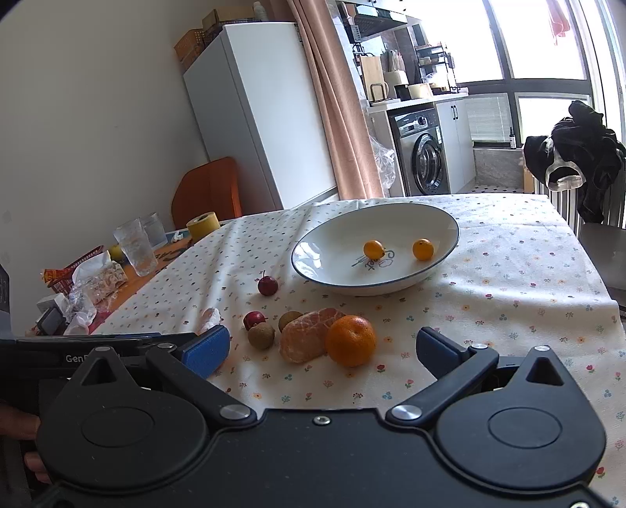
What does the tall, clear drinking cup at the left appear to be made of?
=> Clear glass or plastic
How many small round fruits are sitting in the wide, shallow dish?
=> There are two.
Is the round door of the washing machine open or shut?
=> The washing machine's door is shut.
From the camera, how far is the yellow tape roll seen at (x=202, y=225)?
=> 65.9 cm
